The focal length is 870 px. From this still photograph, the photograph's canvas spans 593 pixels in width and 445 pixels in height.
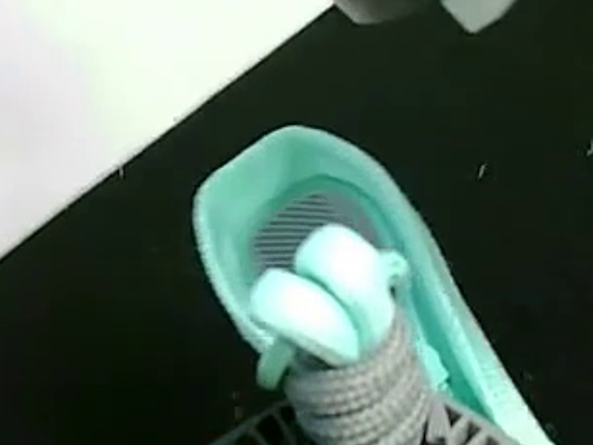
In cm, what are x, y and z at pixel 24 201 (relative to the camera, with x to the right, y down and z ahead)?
(-16.2, -1.2, 55.5)

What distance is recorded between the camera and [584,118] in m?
0.435

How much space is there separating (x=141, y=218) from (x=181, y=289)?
0.200 feet

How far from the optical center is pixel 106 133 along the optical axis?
0.555m

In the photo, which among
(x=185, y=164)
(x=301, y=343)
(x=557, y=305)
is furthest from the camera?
(x=185, y=164)

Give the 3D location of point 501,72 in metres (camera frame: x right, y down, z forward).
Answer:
(0.111, -0.082, 0.471)

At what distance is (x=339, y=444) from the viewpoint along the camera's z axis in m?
0.115

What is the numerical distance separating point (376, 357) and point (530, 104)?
0.367 m

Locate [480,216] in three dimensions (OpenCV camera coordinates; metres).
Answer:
(0.091, -0.003, 0.426)

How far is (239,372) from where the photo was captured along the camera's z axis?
43.1cm

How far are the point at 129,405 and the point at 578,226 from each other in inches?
9.34

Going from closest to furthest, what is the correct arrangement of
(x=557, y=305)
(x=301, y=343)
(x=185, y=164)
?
(x=301, y=343) < (x=557, y=305) < (x=185, y=164)

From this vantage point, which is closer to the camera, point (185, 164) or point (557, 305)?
point (557, 305)

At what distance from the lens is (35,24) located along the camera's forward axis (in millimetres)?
495

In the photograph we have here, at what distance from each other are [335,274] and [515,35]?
40.6 centimetres

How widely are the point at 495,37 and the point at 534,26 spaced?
22mm

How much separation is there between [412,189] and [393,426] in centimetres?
34.1

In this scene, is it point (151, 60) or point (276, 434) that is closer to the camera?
point (276, 434)

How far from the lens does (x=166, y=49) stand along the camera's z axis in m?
0.543

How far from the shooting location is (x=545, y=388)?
36.7 centimetres

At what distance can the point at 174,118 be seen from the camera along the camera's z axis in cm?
54.8

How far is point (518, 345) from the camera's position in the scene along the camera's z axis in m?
0.382

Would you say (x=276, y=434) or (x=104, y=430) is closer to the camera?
(x=276, y=434)
